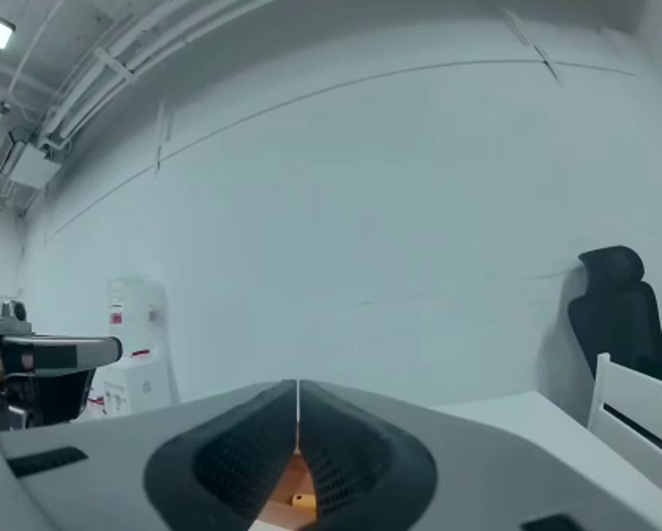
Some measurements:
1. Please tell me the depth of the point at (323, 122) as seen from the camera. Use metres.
1.049 metres
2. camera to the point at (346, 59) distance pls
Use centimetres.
106.9 centimetres
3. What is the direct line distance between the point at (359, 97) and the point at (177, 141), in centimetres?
119.6 centimetres
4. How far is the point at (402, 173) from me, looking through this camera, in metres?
0.942 metres
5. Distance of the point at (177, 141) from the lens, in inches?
50.8 inches
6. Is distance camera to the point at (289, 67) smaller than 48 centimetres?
Nope
